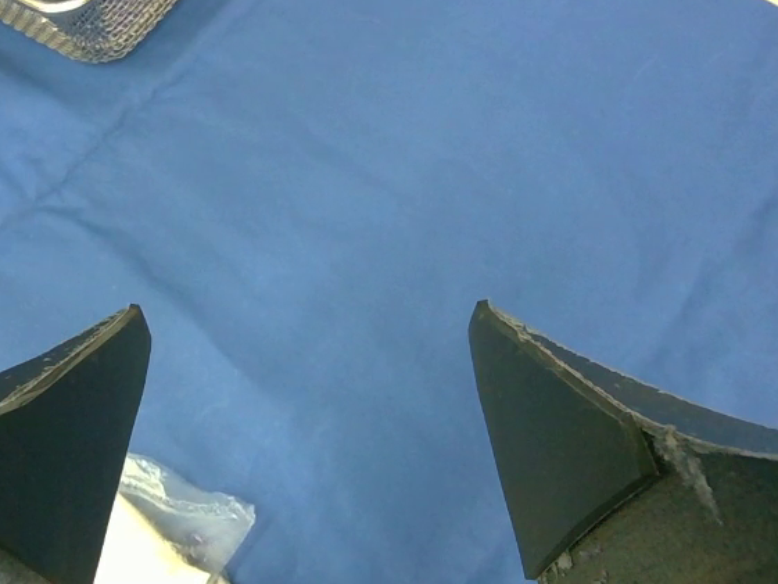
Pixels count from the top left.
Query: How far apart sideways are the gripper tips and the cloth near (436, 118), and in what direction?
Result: Right 77 millimeters.
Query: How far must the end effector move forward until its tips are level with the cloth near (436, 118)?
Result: 215 millimeters.
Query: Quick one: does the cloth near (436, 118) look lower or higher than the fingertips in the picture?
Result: Higher.
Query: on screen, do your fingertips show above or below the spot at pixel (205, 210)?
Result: Below.
